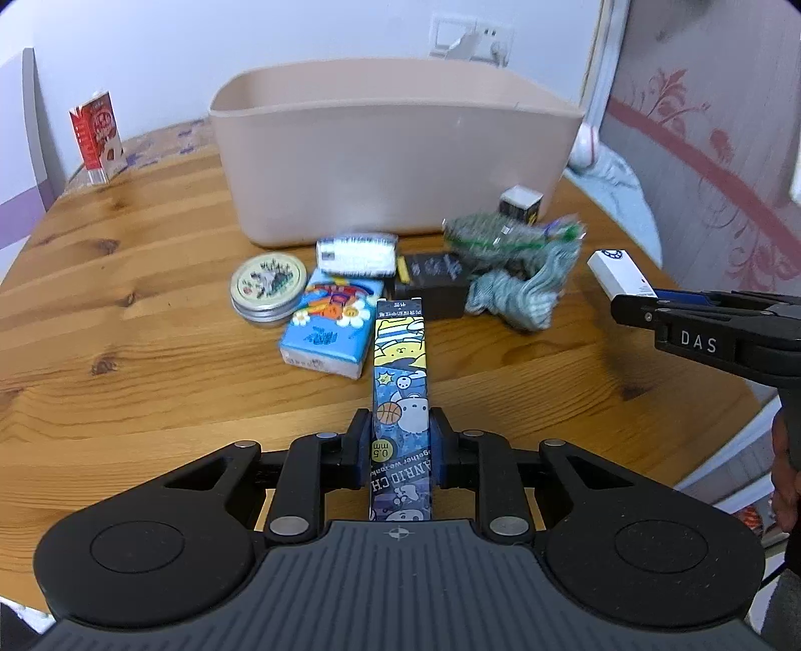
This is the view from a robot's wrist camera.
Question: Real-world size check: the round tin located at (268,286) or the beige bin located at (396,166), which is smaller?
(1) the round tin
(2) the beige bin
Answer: (1) the round tin

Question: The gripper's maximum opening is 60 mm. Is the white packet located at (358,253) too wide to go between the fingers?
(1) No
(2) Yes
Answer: (1) No

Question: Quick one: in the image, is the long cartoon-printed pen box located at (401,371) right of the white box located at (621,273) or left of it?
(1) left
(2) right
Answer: (1) left

